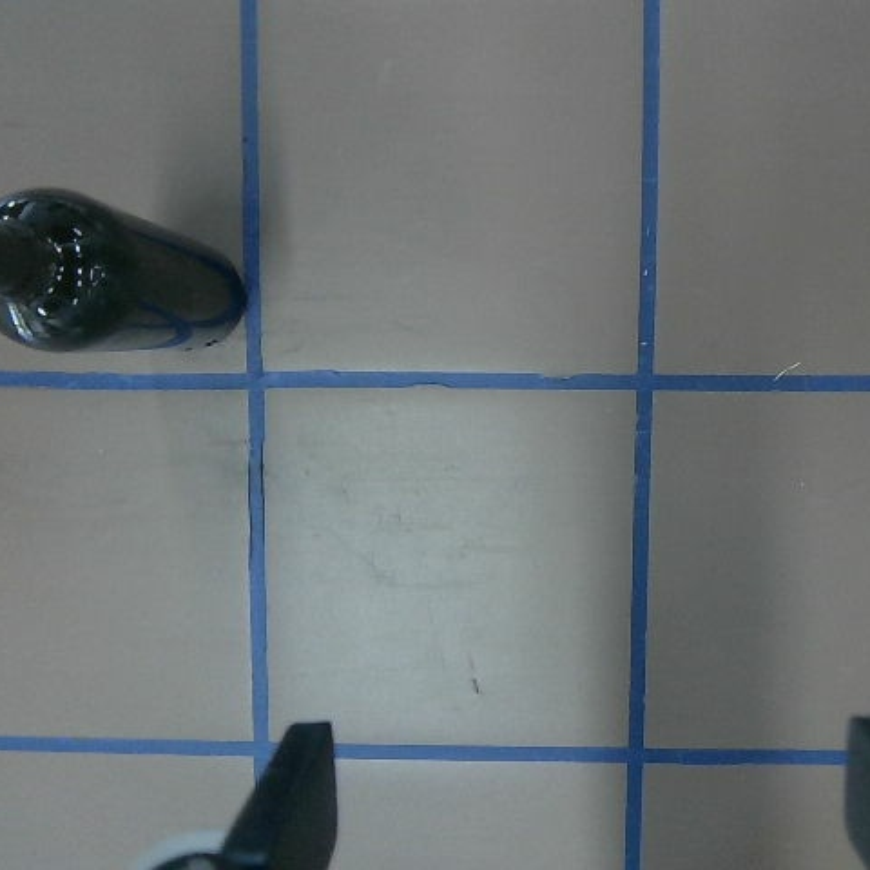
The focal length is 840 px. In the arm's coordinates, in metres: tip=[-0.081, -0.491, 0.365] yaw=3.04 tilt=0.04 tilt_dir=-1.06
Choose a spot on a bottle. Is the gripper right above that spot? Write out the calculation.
Bottle: pixel (62, 270)
Spot straight below the gripper: (554, 488)
Gap right in the picture ≈ -0.206 m
Gap up in the picture ≈ 0.116 m
Picture right, in the arm's axes = (cos(yaw), sin(yaw)) = (cos(3.04), sin(3.04)) = (-0.995, 0.101)
Picture up, in the arm's axes = (-sin(yaw), cos(yaw)) = (-0.101, -0.995)
Move = gap right × picture right + gap up × picture up = -0.206 × (-0.995, 0.101) + 0.116 × (-0.101, -0.995) = (0.193, -0.136) m
Goal = tip + move = (-0.081, -0.491) + (0.193, -0.136) = (0.112, -0.627) m
Distance to move = √(0.193² + (-0.136)²) = 0.236 m
Lined up (within 0.02 m)? 0.236 ≥ 0.02, so no
